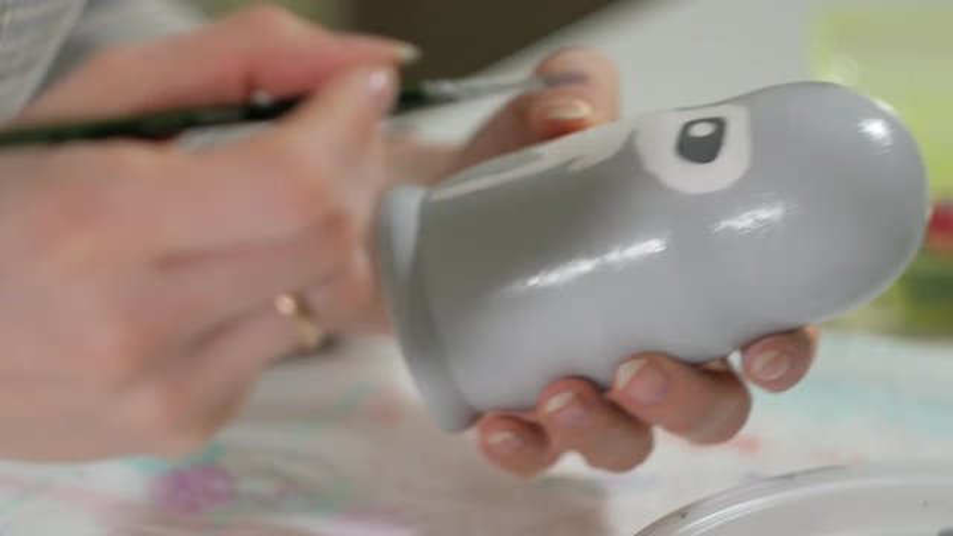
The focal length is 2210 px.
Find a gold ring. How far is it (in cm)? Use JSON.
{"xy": [301, 320], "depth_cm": 46.4}
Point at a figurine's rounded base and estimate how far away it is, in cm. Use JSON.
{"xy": [417, 311], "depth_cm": 46.9}
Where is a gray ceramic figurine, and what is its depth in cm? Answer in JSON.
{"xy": [648, 243], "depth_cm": 43.3}
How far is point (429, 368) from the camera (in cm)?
47.1
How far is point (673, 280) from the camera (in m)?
0.43
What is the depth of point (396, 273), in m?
0.47
